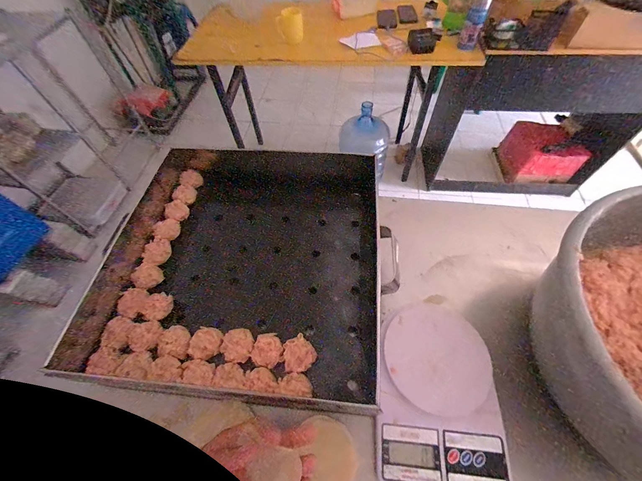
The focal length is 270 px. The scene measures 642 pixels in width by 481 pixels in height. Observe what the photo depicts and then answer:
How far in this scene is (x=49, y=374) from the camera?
0.31m

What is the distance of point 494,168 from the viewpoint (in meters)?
1.75

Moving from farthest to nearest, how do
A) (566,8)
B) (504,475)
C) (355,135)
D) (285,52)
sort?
1. (285,52)
2. (355,135)
3. (566,8)
4. (504,475)

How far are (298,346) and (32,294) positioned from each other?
0.30 metres

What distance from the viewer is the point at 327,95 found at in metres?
1.96

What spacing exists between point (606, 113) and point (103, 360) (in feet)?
6.49

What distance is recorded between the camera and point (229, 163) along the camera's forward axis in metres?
0.47

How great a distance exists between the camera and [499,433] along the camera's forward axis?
325 mm

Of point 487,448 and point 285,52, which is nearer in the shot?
point 487,448

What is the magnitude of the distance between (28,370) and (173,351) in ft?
0.46

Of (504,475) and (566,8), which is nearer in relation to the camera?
(504,475)

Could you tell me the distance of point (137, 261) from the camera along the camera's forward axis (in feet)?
1.44

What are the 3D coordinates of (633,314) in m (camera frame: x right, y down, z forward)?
(0.412, 0.098, 0.356)

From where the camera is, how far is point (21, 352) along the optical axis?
0.29 meters

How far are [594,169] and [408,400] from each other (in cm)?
172.3

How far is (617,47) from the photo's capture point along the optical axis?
94.6 cm

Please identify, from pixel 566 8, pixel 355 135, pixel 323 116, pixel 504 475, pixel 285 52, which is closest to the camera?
pixel 504 475

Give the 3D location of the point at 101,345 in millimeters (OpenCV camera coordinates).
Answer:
(-307, 147, 377)

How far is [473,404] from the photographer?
0.34 metres

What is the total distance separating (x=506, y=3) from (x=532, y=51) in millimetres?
204

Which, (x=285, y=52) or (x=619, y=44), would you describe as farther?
(x=285, y=52)

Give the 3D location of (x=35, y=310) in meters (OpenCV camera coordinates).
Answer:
(-0.306, 0.075, 0.289)

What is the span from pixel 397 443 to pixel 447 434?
61 mm
